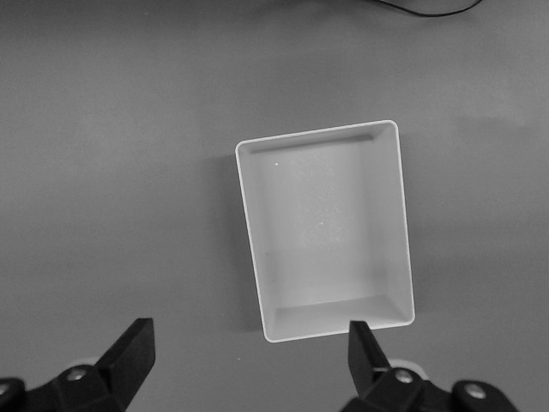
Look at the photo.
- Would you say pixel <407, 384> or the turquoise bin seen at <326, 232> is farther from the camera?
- The turquoise bin seen at <326, 232>.
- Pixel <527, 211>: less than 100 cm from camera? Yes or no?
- Yes.
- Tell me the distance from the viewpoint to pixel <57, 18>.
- About 56.8 cm.
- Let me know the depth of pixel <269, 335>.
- About 52.8 cm.
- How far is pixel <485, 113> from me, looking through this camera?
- About 57.5 cm.
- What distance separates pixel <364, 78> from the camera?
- About 57.2 cm.
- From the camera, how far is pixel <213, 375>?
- About 64.1 cm.
